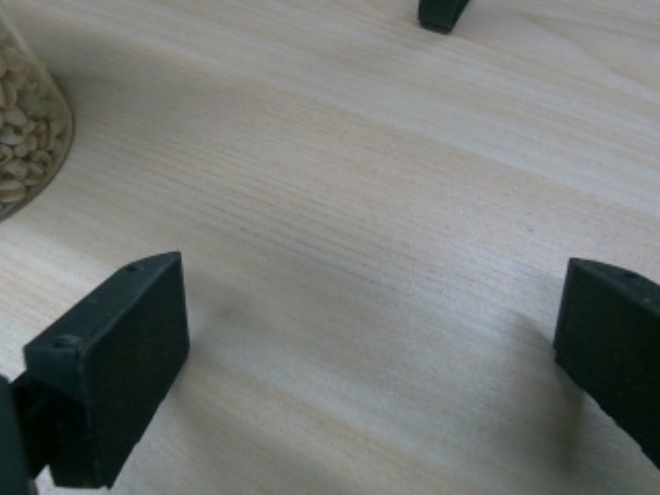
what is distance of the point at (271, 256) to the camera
11.2 cm
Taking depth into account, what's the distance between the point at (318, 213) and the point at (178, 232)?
3.6 cm
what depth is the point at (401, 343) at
10.1 cm
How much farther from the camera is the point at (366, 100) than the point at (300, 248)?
2.5 cm
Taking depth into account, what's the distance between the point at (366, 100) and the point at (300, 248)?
5.5 cm
